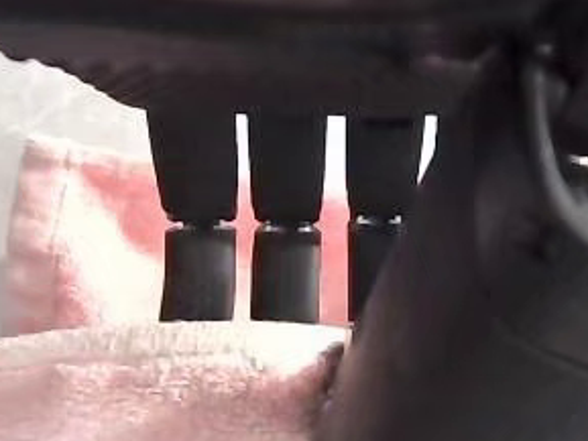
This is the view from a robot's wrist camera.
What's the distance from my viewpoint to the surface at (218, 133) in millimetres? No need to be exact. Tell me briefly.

135 mm from the camera.

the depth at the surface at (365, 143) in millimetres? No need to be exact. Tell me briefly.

Approximately 131 mm.

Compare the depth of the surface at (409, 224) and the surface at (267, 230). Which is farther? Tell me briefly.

It would be the surface at (267, 230).

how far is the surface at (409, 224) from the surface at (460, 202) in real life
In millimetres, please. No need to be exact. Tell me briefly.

9 mm

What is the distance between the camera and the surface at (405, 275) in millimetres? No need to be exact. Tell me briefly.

Estimated at 65 mm.

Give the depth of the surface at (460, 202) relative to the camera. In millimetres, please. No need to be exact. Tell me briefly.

About 57 mm from the camera.

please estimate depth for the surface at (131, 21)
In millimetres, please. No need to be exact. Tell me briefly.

Approximately 58 mm.

